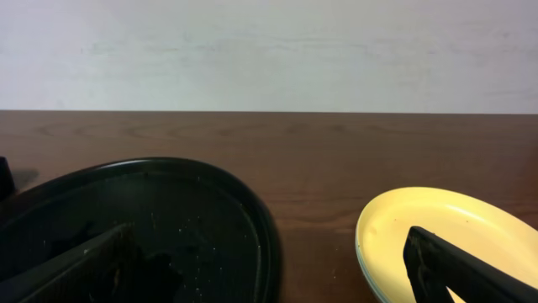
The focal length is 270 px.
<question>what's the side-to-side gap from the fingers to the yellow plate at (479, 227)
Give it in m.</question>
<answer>right by 0.240</answer>
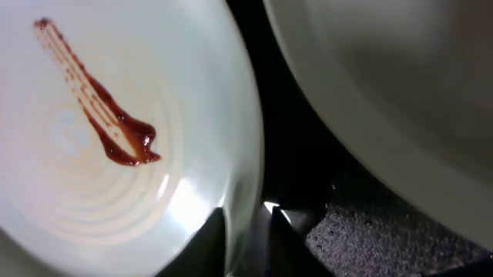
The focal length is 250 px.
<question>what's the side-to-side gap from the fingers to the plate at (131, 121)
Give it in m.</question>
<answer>left by 0.048</answer>
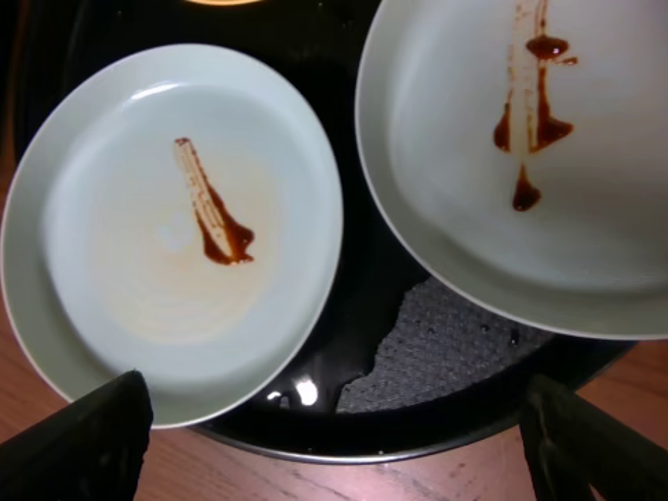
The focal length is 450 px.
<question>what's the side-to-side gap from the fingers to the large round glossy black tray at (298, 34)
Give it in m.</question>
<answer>left by 0.017</answer>
